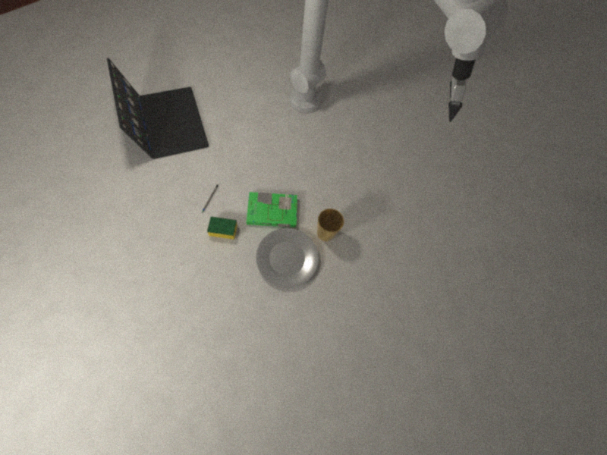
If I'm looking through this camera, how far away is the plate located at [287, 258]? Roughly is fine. Approx. 115 cm
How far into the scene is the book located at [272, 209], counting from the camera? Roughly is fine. Approx. 120 cm
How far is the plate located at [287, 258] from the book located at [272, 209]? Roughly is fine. Approx. 18 cm
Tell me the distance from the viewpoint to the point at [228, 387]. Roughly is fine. Approx. 98 cm
